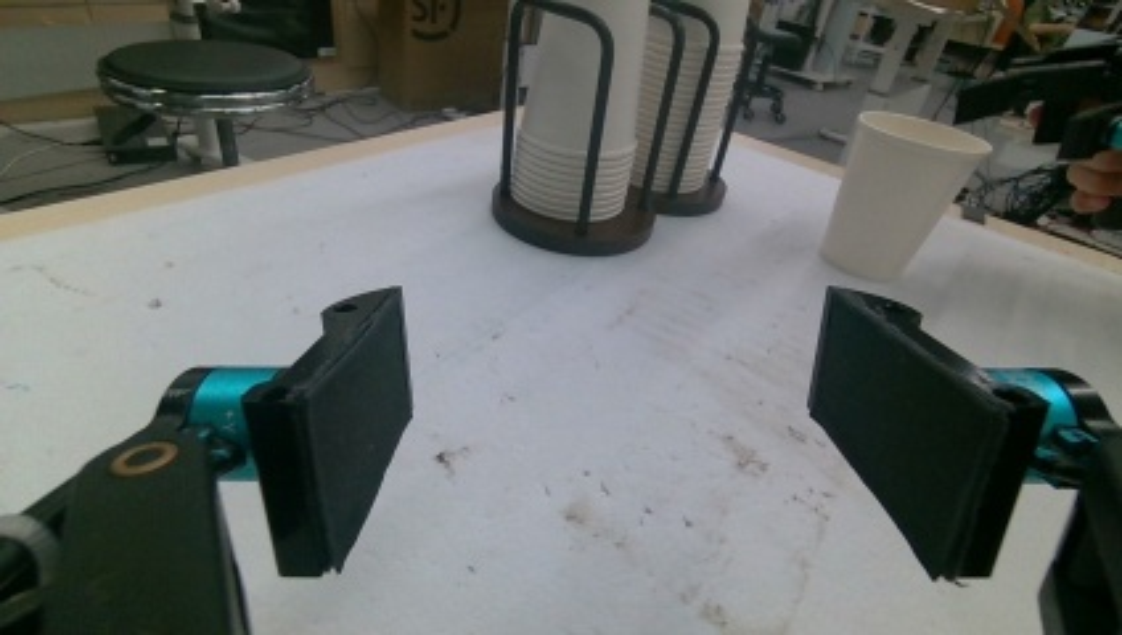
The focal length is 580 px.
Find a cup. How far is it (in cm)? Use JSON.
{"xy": [914, 162], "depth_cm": 32.3}
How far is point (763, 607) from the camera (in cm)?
17.7
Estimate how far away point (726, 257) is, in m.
0.370
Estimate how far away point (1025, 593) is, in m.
0.194
